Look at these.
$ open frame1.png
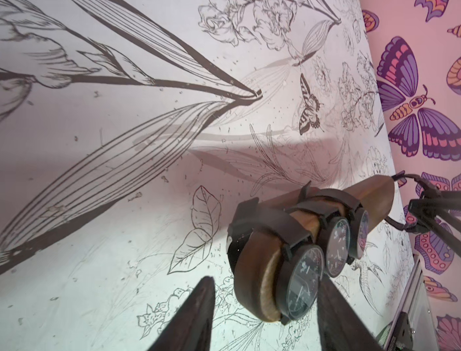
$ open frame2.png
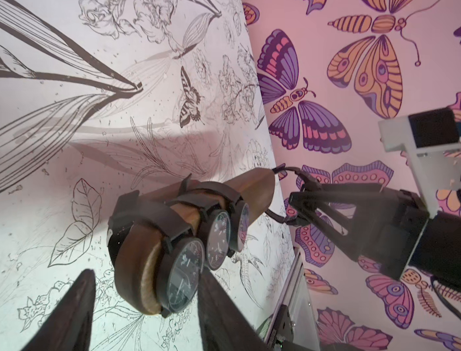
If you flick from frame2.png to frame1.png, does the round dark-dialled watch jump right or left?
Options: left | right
right
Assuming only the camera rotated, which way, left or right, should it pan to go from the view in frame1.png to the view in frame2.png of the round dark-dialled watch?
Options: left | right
right
